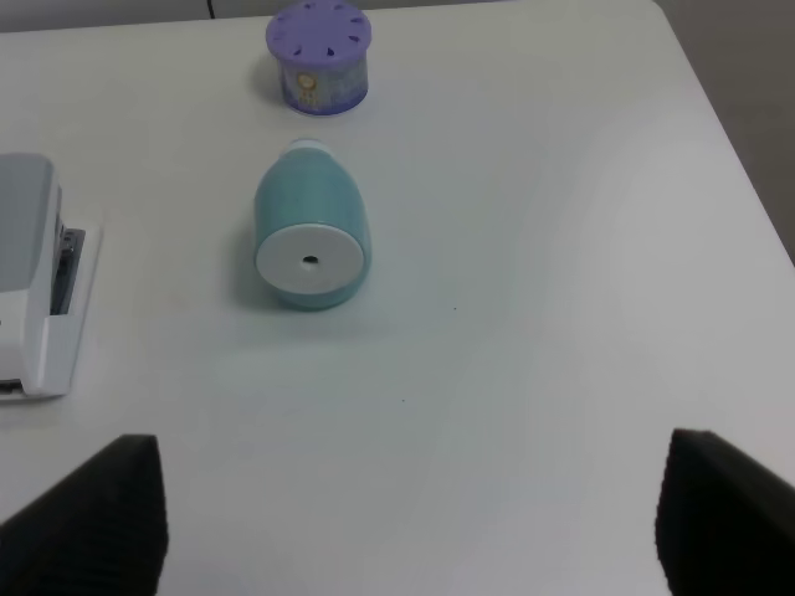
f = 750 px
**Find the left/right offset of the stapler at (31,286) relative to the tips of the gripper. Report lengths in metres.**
It's 0.193 metres to the left.

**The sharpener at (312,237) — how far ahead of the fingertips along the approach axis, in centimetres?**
That'd be 27.7 centimetres.

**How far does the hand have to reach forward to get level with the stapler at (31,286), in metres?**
0.270 metres or so.

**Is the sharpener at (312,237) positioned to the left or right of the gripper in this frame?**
Left.

